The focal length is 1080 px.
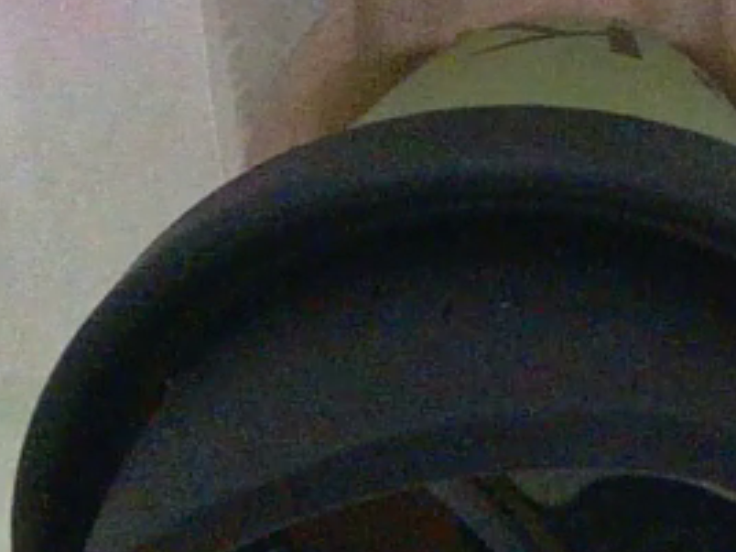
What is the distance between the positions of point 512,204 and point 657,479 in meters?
0.023

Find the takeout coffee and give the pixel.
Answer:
(553, 75)

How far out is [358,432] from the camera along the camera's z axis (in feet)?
0.226

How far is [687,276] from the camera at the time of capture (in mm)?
78

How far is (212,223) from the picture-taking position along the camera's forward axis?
85mm

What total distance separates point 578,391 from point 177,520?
2.8cm

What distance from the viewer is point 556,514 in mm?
74

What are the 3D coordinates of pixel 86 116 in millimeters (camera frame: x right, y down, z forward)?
(-57, -33, 230)

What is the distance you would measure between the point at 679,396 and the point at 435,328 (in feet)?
0.057

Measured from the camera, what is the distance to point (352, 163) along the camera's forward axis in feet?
0.273

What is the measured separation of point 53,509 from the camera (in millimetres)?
98

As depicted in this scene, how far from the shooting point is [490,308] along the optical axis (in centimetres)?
7.5

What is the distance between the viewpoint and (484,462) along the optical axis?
0.218ft

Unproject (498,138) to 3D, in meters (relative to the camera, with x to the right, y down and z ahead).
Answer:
(0.010, -0.011, 0.082)
